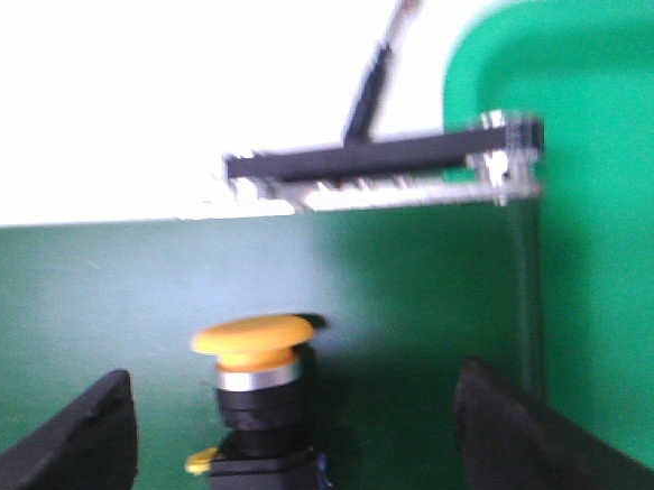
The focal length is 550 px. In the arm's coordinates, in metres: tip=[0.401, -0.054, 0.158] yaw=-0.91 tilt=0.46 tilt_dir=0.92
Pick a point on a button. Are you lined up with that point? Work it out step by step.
Button: at (261, 432)
Going straight down, the gripper lands at: (330, 365)
Gap right in the picture ≈ -0.020 m
Gap up in the picture ≈ -0.017 m
Picture right, in the arm's axes = (cos(yaw), sin(yaw)) = (cos(-0.91), sin(-0.91)) = (0.614, -0.790)
Picture up, in the arm's axes = (-sin(yaw), cos(yaw)) = (0.790, 0.614)
Move = gap right * picture right + gap up * picture up = -0.020 * (0.614, -0.790) + (-0.017) * (0.790, 0.614) = (-0.026, 0.005) m
Goal = tip + move = (0.401, -0.054) + (-0.026, 0.005) = (0.375, -0.049) m
Length of the move = sqrt((-0.026)^2 + 0.005^2) = 0.026 m
Lined up (within 0.02 m)? 0.026 >= 0.02, so no
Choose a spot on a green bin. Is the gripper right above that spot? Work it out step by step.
Green bin: at (587, 135)
Going straight down, the gripper lands at: (330, 365)
Gap right in the picture ≈ 0.108 m
Gap up in the picture ≈ 0.091 m
Picture right, in the arm's axes = (cos(yaw), sin(yaw)) = (cos(-0.91), sin(-0.91)) = (0.614, -0.790)
Picture up, in the arm's axes = (-sin(yaw), cos(yaw)) = (0.790, 0.614)
Move = gap right * picture right + gap up * picture up = 0.108 * (0.614, -0.790) + 0.091 * (0.790, 0.614) = (0.138, -0.029) m
Goal = tip + move = (0.401, -0.054) + (0.138, -0.029) = (0.539, -0.083) m
Length of the move = sqrt(0.138^2 + (-0.029)^2) = 0.141 m
Lined up (within 0.02 m)? 0.141 >= 0.02, so no
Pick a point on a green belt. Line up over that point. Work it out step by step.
Green belt: at (71, 303)
Going straight down, the gripper lands at: (330, 365)
Gap right in the picture ≈ -0.093 m
Gap up in the picture ≈ 0.023 m
Picture right, in the arm's axes = (cos(yaw), sin(yaw)) = (cos(-0.91), sin(-0.91)) = (0.614, -0.790)
Picture up, in the arm's axes = (-sin(yaw), cos(yaw)) = (0.790, 0.614)
Move = gap right * picture right + gap up * picture up = -0.093 * (0.614, -0.790) + 0.023 * (0.790, 0.614) = (-0.039, 0.088) m
Goal = tip + move = (0.401, -0.054) + (-0.039, 0.088) = (0.362, 0.034) m
Length of the move = sqrt((-0.039)^2 + 0.088^2) = 0.096 m
Lined up to begin with (within 0.02 m)? 0.096 >= 0.02, so no
